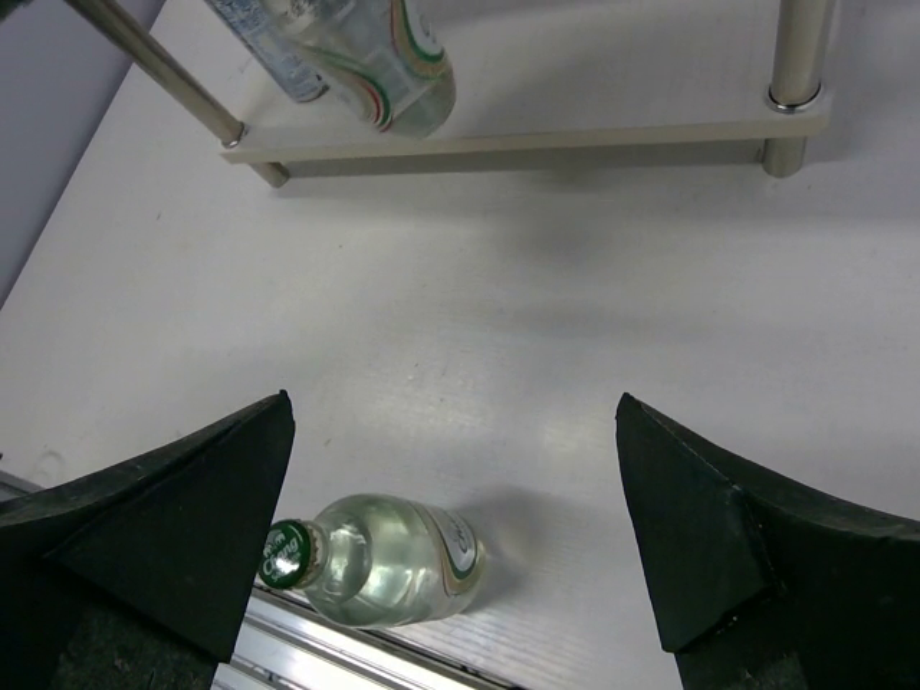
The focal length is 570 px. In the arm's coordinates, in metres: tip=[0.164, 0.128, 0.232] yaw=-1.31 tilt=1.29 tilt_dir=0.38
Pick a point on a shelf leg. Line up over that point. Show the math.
Shelf leg: pixel (802, 32)
Where the gripper would land: (611, 504)
Offset right in the picture ~ 0.134 m
Offset up in the picture ~ 0.212 m
Picture right, in the arm's axes = (cos(yaw), sin(yaw)) = (cos(-1.31), sin(-1.31)) = (0.258, -0.966)
Picture up, in the arm's axes = (-sin(yaw), cos(yaw)) = (0.966, 0.258)
Move = offset right * picture right + offset up * picture up = 0.134 * (0.258, -0.966) + 0.212 * (0.966, 0.258) = (0.239, -0.075) m
Goal = tip + move = (0.164, 0.128) + (0.239, -0.075) = (0.403, 0.053) m
Distance to move = sqrt(0.239**2 + (-0.075)**2) = 0.250 m
Lined up to begin with (within 0.02 m)? 0.250 >= 0.02, so no
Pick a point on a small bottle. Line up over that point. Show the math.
Small bottle: pixel (381, 561)
Where the gripper would land: (611, 504)
Offset right in the picture ~ -0.083 m
Offset up in the picture ~ -0.035 m
Picture right, in the arm's axes = (cos(yaw), sin(yaw)) = (cos(-1.31), sin(-1.31)) = (0.258, -0.966)
Picture up, in the arm's axes = (-sin(yaw), cos(yaw)) = (0.966, 0.258)
Move = offset right * picture right + offset up * picture up = -0.083 * (0.258, -0.966) + (-0.035) * (0.966, 0.258) = (-0.055, 0.071) m
Goal = tip + move = (0.164, 0.128) + (-0.055, 0.071) = (0.109, 0.199) m
Distance to move = sqrt((-0.055)**2 + 0.071**2) = 0.090 m
Lined up to begin with (within 0.02 m)? 0.090 >= 0.02, so no
